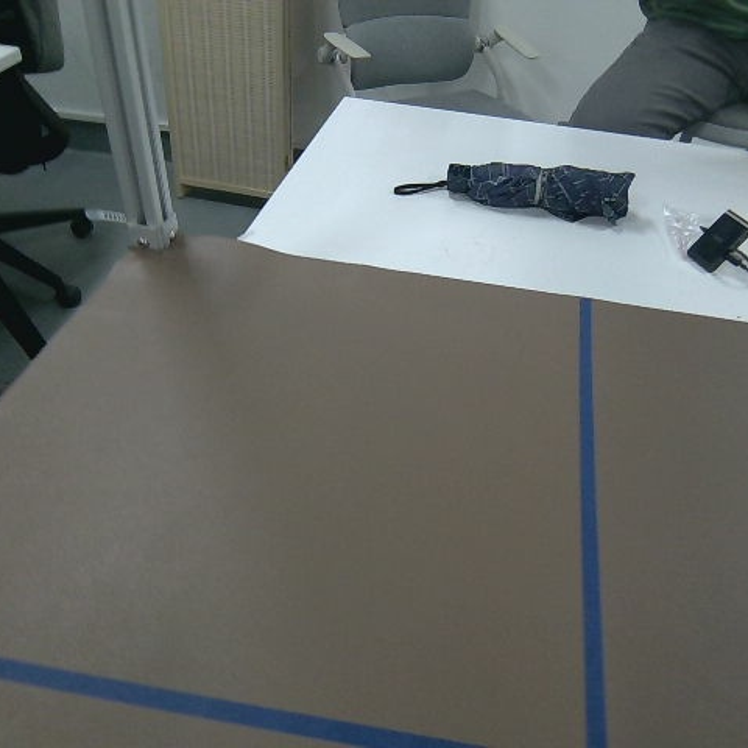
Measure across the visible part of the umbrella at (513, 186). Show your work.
Physical size ≈ 5.7 cm
Edge pixels: (511, 206), (516, 163)
Apparent size = √((516 − 511)² + (206 − 163)²) = 43 px
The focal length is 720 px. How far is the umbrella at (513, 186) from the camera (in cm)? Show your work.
Distance = focal length × physical size ÷ apparent size = 720 × 5.7 ÷ 43 = 95.4 cm
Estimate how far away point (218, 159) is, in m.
2.361
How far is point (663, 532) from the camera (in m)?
0.445
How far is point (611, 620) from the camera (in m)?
0.397
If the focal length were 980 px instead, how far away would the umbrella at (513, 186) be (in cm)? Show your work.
Distance = focal length × physical size ÷ apparent size = 980 × 5.7 ÷ 43 = 129.9 cm
